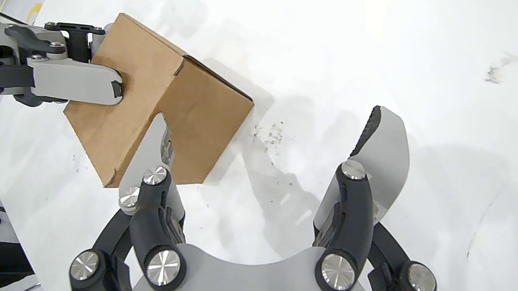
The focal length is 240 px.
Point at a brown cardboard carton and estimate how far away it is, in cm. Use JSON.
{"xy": [203, 110], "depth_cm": 15.1}
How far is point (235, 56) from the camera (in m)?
0.205
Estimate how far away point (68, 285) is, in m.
0.234
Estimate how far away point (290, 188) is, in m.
0.158
